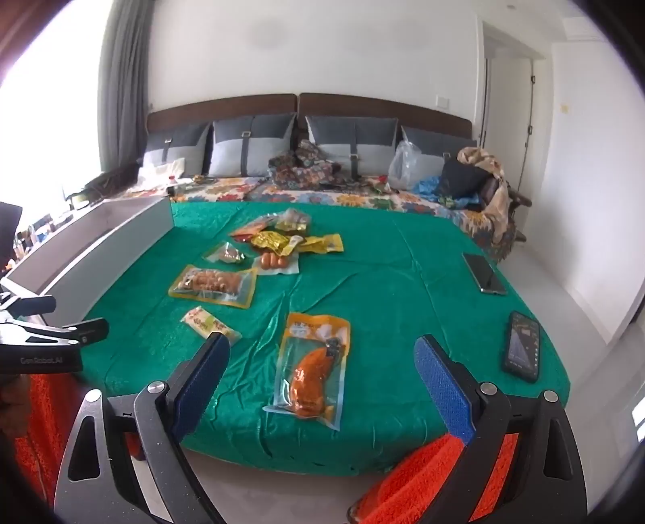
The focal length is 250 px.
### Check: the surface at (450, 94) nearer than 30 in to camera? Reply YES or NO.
NO

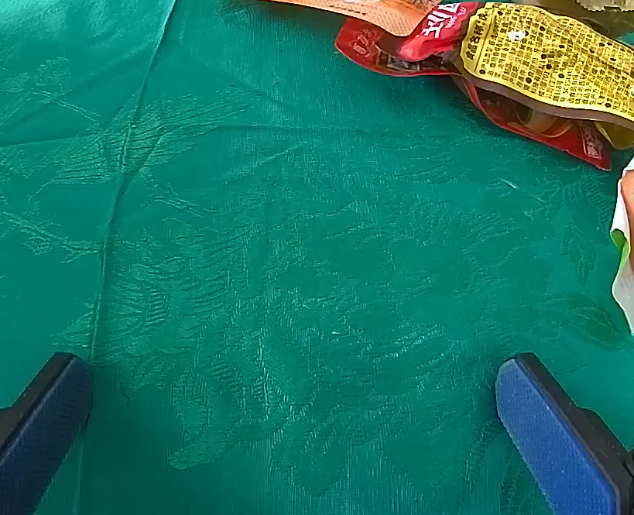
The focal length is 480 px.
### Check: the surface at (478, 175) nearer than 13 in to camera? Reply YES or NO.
YES

